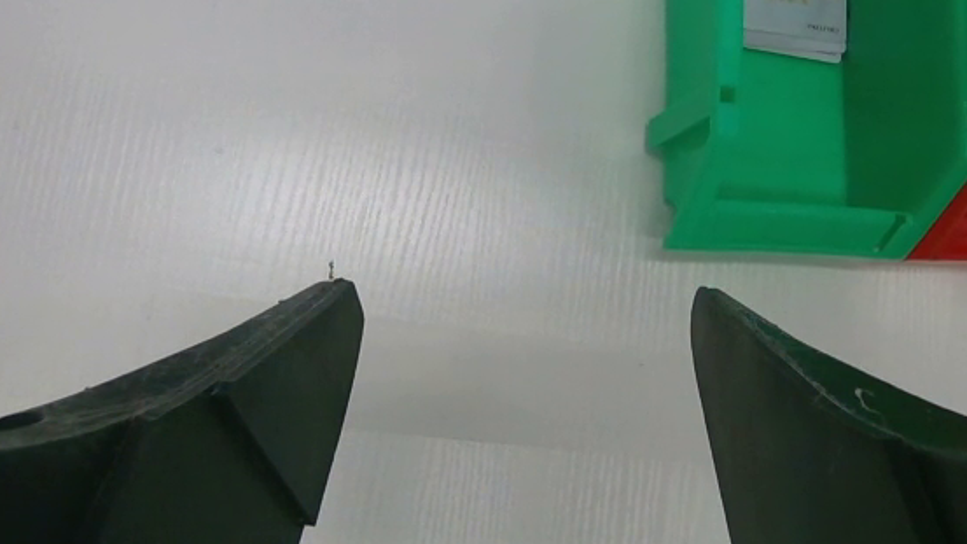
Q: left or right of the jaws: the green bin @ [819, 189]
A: right
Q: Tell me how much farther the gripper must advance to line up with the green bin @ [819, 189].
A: 0.150 metres
